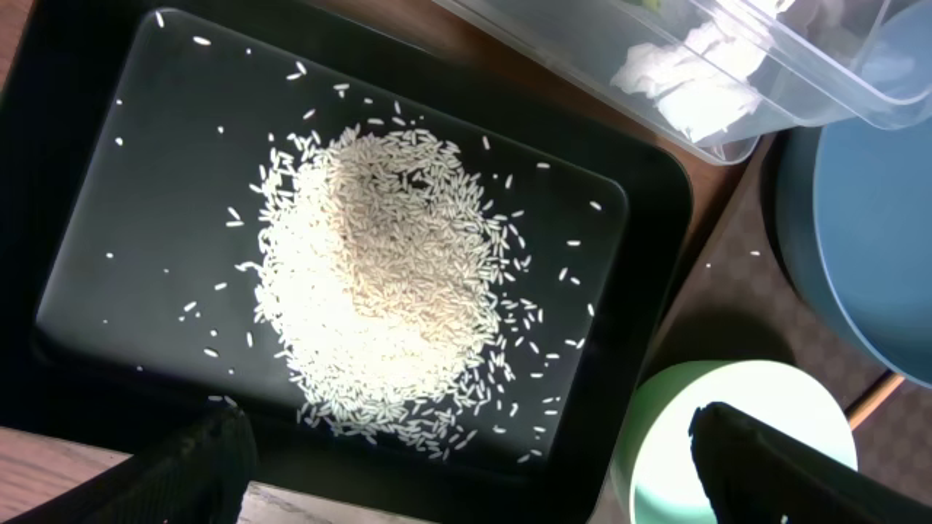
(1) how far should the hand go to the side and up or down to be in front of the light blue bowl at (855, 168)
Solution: Right: 22.7 centimeters, then up: 0.2 centimeters.
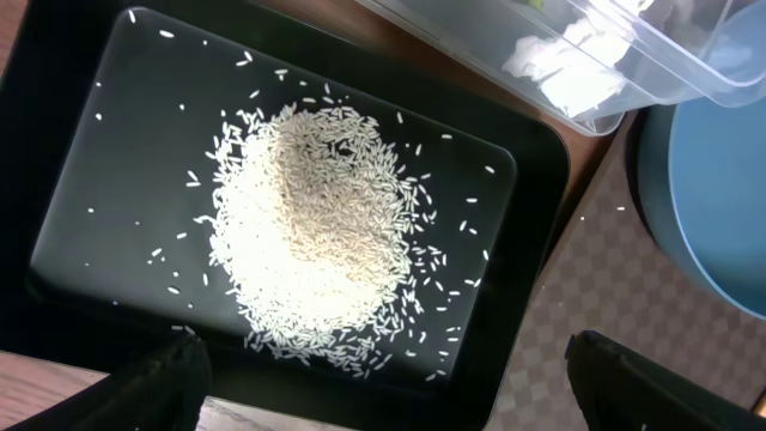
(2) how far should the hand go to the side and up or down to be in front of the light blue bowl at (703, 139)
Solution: Right: 22.7 centimeters, then up: 0.1 centimeters.
